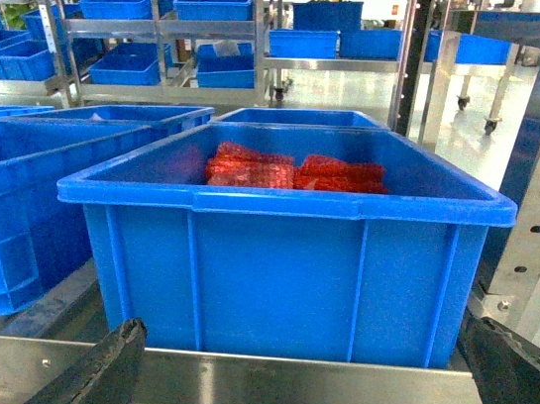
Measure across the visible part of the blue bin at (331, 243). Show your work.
Real span ≈ 31.6 cm
Opposite edges: (88, 227), (480, 254)
Span in the image = sqrt((480 - 88)^2 + (254 - 227)^2) = 393 px
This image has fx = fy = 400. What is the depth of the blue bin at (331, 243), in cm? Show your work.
Depth = focal length * real span / span in the image = 400 * 31.6 / 393 = 32.2 cm
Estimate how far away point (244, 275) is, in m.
0.33
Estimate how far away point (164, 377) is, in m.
0.37
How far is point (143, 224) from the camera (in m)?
0.33
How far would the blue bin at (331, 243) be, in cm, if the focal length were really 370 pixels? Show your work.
Depth = focal length * real span / span in the image = 370 * 31.6 / 393 = 29.8 cm
